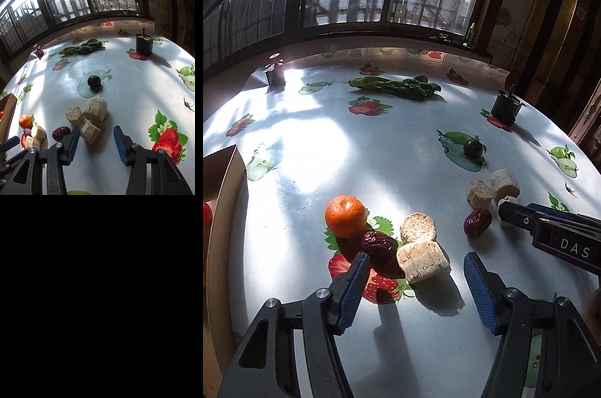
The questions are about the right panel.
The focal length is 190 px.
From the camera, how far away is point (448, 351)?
98 mm

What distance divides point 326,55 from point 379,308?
0.649 m

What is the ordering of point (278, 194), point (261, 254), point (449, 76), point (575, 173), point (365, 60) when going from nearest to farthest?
point (261, 254), point (278, 194), point (575, 173), point (365, 60), point (449, 76)

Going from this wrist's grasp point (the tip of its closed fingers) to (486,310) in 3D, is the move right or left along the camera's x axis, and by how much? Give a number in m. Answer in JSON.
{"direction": "right", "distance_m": 0.026}

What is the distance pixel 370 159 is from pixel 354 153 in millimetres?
21

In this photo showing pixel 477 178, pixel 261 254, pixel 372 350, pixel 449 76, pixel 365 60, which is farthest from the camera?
pixel 449 76

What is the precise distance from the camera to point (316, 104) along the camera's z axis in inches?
11.37

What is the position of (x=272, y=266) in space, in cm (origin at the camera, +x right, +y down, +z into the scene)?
(-10.8, 5.3, 12.1)

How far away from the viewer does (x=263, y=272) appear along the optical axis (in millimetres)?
116

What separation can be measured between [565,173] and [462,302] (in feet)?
1.119

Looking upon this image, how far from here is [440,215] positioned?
0.565 feet

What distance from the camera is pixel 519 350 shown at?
0.118 ft

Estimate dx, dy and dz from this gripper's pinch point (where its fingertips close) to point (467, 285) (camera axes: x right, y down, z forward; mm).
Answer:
(41, 29, 4)

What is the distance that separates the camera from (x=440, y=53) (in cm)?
44.6

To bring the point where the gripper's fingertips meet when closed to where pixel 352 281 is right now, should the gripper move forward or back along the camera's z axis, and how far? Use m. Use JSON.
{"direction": "back", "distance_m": 0.040}

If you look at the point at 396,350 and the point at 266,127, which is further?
the point at 266,127

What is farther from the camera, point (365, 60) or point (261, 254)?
point (365, 60)

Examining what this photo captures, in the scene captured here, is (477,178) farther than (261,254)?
Yes

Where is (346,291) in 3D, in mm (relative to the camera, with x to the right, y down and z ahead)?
(-27, 43, 78)

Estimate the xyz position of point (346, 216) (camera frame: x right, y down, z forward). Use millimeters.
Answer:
(-40, 12, 132)

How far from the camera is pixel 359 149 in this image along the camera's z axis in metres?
0.216

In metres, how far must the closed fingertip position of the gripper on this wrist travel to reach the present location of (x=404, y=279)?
0.023

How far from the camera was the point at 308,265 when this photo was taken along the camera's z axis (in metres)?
0.128

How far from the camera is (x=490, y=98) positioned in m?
0.444

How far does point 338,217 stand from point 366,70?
0.500 meters

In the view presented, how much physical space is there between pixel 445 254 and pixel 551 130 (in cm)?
44.4

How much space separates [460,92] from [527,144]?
0.225m
